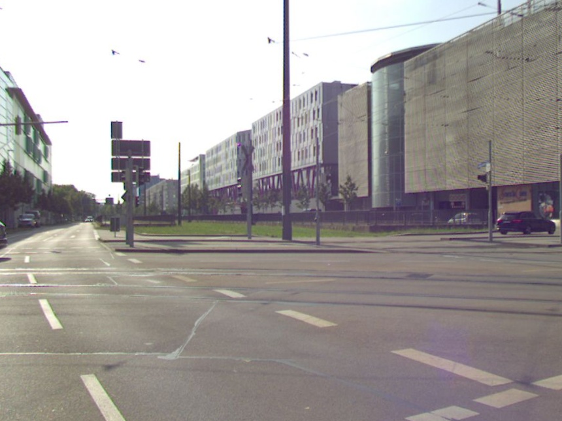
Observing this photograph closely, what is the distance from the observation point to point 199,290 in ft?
38.7

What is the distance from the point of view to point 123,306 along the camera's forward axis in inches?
388

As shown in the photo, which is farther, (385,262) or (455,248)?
(455,248)

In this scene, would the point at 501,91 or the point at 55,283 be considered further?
the point at 501,91

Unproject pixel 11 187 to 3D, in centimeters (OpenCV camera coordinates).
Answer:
(-2738, -222, 6667)

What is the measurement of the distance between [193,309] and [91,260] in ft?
38.9

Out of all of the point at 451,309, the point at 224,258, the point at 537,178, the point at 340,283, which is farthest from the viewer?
the point at 537,178

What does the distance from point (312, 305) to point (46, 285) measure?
651 cm

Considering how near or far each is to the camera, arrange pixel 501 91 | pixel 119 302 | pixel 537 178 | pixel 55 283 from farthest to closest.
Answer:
pixel 501 91
pixel 537 178
pixel 55 283
pixel 119 302

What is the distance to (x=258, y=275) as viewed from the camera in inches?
590

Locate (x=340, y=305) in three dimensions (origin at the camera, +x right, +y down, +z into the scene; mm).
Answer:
(899, 1373, 9703)

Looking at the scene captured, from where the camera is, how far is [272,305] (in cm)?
974

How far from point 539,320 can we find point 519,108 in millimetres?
73034

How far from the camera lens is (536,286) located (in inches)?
470

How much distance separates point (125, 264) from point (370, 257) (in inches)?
301

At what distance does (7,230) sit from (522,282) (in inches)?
606

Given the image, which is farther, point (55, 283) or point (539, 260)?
point (539, 260)

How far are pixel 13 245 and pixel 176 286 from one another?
10.1 meters

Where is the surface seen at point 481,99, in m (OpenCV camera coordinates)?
(24.37, -13.15, 79.06)

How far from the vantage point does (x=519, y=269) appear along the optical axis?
50.7 ft

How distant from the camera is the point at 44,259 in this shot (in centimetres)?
2073

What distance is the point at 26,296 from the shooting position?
11.3 metres

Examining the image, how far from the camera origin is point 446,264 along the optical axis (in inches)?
682
